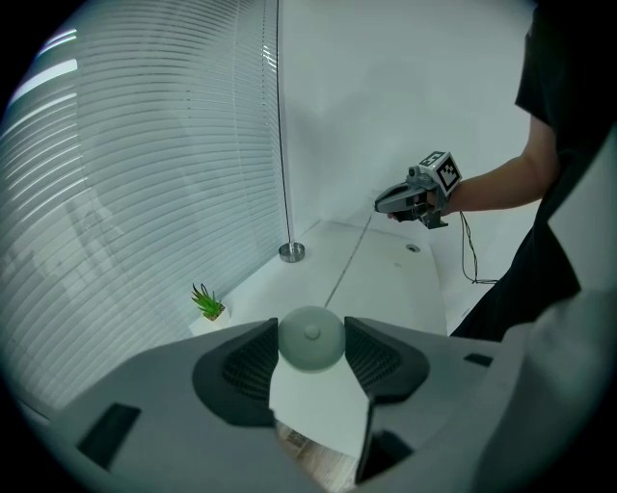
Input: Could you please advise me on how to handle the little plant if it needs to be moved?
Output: Gently, by its pot.
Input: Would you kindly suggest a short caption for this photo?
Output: Two grippers at work over a table
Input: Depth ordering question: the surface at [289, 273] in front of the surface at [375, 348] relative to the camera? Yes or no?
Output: No.
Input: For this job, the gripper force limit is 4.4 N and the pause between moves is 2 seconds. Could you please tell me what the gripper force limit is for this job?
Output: The gripper force limit is 4.4 N.
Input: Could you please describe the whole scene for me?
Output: A gripper in the foreground holds a round, pale object above a white table, with a thin strip or cord running towards a second hand-held gripper. A person in dark clothing stands on the right holding that second gripper. White blinds line the left side, with a small green plant and a metal pole with a round base near them.
